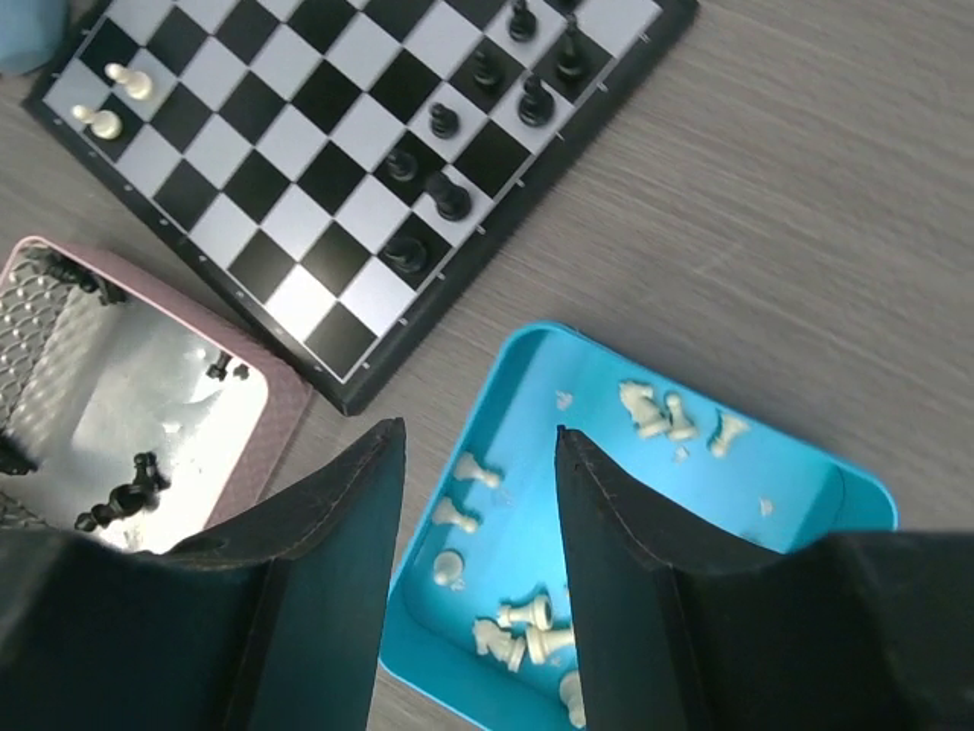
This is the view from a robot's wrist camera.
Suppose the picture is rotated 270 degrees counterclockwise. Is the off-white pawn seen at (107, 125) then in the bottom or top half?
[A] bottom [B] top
B

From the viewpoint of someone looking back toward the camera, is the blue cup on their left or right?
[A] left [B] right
B

